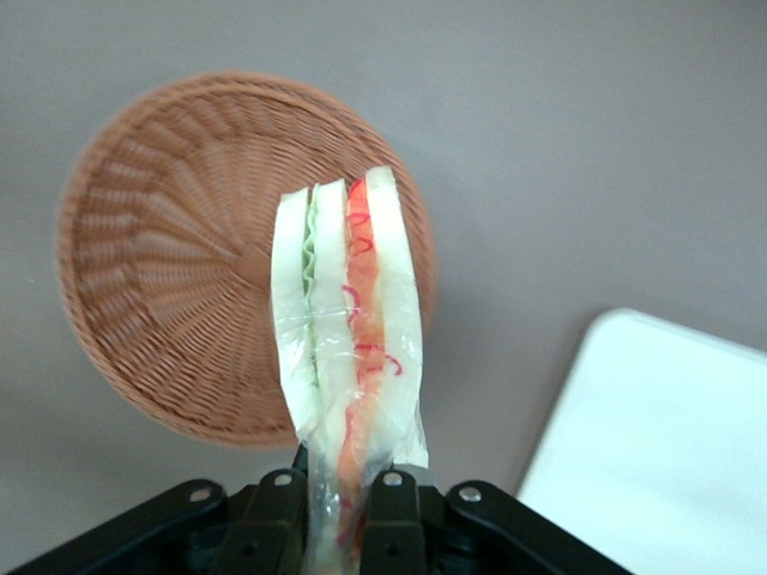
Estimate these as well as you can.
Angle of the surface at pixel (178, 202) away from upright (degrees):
89
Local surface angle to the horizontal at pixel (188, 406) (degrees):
53
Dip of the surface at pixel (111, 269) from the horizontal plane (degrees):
56
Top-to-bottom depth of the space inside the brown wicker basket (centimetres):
4.6
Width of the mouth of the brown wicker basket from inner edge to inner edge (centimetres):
26.6
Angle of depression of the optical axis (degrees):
79
